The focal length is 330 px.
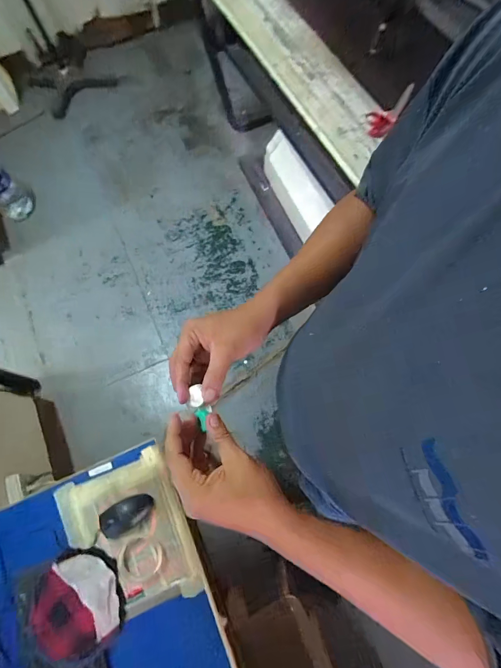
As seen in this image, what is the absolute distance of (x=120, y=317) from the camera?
66.93 inches

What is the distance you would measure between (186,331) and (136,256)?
64.13 inches

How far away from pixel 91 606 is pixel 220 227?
174.9cm

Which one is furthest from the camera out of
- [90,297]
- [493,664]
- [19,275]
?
[19,275]

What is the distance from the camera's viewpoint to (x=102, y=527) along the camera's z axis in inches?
27.46

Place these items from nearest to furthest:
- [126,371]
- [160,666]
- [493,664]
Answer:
1. [493,664]
2. [160,666]
3. [126,371]

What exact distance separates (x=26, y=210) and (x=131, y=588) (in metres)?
2.198

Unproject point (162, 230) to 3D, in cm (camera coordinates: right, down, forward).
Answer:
(-51.5, -60.5, 194.2)

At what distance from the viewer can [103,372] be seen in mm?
1629

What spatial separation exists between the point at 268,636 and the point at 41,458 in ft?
3.376

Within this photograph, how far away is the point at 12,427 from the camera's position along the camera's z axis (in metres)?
1.278

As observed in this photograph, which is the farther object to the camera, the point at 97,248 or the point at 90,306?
the point at 97,248

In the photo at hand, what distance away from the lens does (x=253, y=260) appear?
1858mm

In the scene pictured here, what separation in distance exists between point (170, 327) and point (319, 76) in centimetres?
119.4

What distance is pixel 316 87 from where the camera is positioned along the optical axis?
3.317 feet

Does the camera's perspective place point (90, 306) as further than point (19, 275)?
No

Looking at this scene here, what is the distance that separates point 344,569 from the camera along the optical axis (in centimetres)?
33.4

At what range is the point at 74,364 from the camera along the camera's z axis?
5.362 feet

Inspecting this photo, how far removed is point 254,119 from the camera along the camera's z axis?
2.296 metres

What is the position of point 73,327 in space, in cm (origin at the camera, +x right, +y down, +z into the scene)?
(-90.9, -3.5, 171.2)

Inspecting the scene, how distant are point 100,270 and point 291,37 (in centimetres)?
144.5

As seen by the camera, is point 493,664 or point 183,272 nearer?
point 493,664

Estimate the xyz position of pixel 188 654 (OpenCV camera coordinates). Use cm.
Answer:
(-16.6, 85.5, 88.9)
